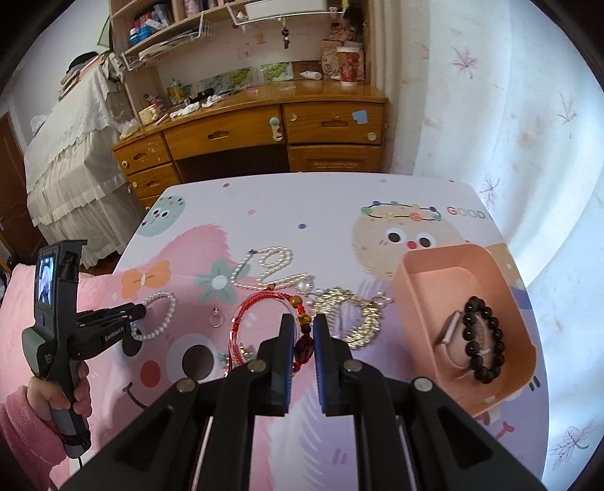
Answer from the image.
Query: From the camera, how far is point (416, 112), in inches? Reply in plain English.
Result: The depth of point (416, 112) is 16.3 inches.
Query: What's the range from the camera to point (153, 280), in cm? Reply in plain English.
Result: Point (153, 280) appears at a camera distance of 28.8 centimeters.
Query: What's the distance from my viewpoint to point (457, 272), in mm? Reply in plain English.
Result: The depth of point (457, 272) is 247 millimeters.
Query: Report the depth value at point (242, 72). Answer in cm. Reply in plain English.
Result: From where the picture was taken, point (242, 72) is about 90.3 centimeters away.
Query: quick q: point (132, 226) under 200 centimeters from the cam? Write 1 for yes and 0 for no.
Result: 1
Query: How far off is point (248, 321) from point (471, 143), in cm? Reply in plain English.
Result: The vector from point (471, 143) to point (248, 321) has a length of 50.5 centimeters.
